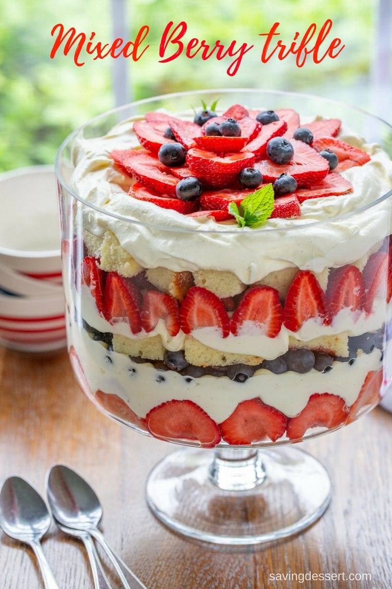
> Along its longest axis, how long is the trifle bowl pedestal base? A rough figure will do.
5 inches
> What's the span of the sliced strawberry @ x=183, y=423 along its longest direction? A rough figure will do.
2 inches
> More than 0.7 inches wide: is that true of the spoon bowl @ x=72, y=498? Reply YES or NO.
YES
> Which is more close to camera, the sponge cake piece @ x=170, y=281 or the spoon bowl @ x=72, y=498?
the sponge cake piece
